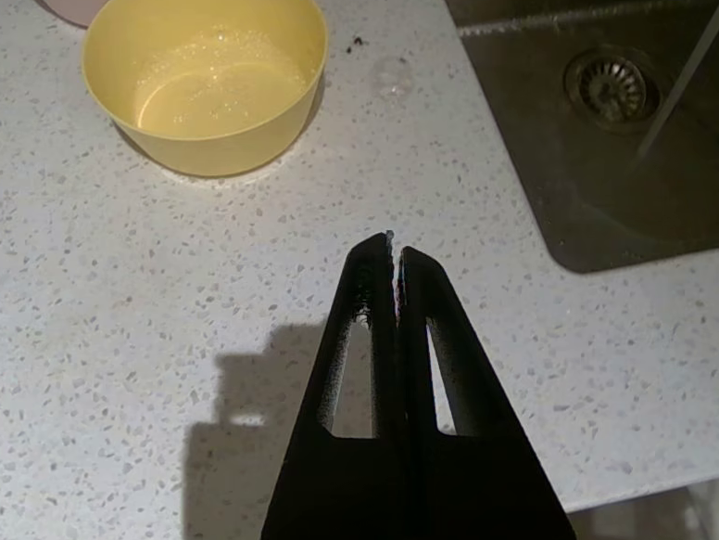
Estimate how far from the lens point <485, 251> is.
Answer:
29.5 cm
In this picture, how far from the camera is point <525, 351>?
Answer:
27.1 cm
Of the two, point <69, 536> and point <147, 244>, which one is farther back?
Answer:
point <147, 244>
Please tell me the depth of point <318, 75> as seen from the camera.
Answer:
29.4 cm
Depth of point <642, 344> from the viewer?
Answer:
27.4 cm
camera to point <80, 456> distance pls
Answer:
24.6 cm
